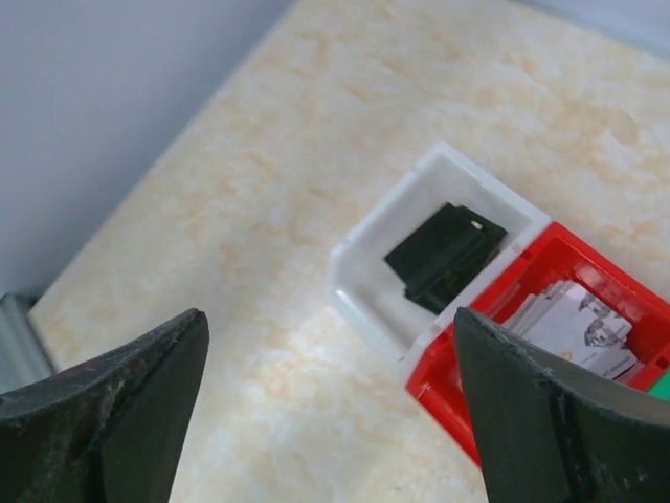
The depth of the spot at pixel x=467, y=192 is 42.1 cm.
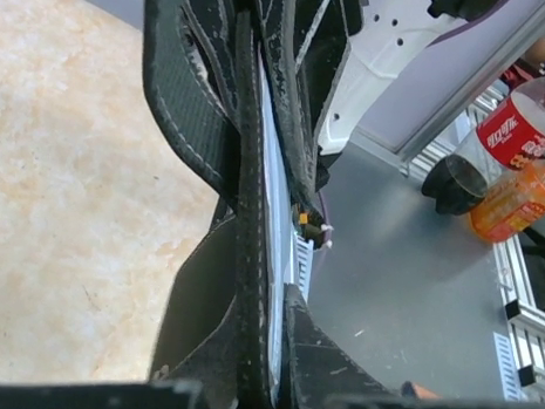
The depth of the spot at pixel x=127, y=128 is 67.5 cm.
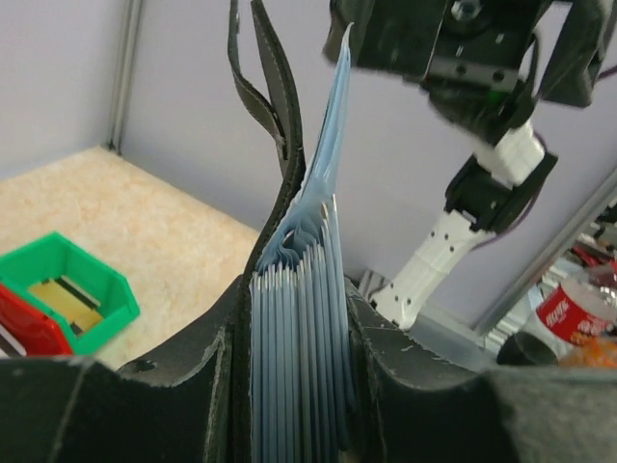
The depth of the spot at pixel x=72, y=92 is 87.0 cm.
